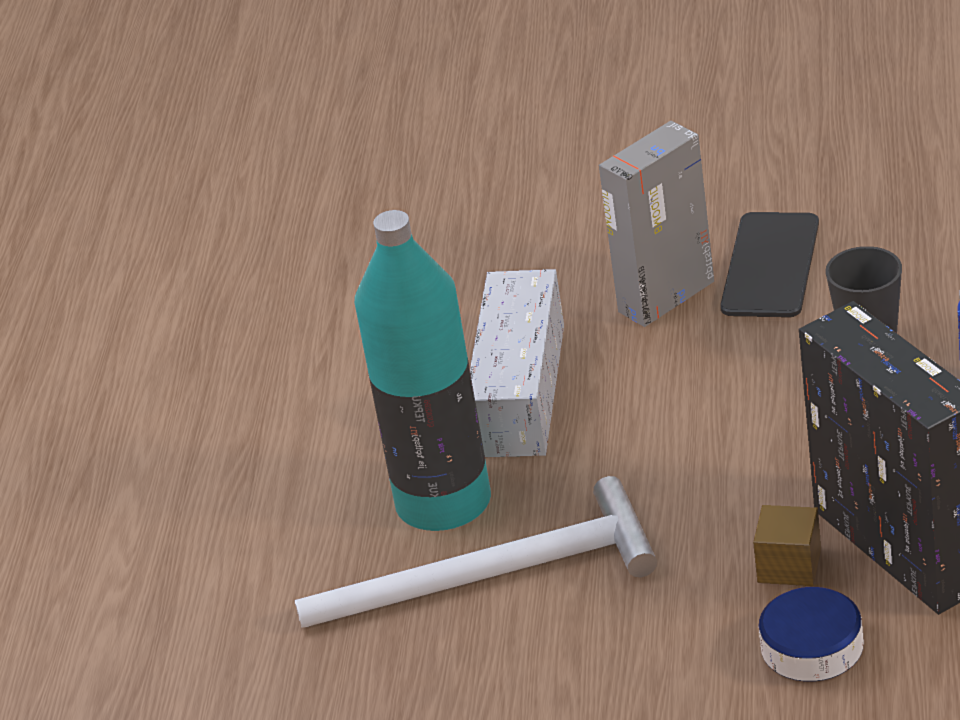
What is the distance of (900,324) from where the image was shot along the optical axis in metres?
2.874

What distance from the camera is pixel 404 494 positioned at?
271.8cm

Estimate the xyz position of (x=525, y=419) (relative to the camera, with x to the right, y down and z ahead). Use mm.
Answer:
(41, 54, 2767)

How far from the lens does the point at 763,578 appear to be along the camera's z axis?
102.95 inches

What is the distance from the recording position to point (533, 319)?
284.1 centimetres

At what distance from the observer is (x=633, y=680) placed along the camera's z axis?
254.8 centimetres

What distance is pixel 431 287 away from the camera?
2.592m

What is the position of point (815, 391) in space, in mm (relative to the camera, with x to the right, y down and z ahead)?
(283, 27, 2581)

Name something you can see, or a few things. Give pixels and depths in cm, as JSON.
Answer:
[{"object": "phone", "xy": [770, 264], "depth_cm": 296.0}, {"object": "block", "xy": [787, 545], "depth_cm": 258.5}]

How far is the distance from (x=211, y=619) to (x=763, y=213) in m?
0.726

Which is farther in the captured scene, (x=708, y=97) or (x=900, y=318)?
(x=708, y=97)

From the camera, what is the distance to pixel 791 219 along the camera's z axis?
118.64 inches

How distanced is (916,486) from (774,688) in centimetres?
20.4

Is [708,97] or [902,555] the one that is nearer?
[902,555]

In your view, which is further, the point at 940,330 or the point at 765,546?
the point at 940,330

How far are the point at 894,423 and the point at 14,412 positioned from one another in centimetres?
91.5

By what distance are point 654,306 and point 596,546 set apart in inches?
13.11

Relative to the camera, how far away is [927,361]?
250.1cm
